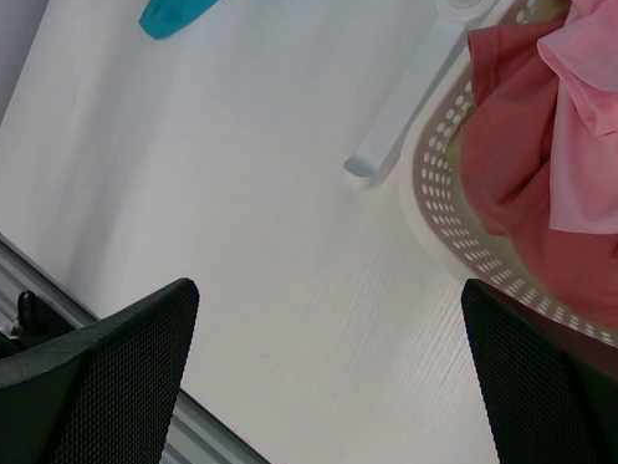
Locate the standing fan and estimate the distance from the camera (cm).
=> No standing fan in view.
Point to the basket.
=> 429,192
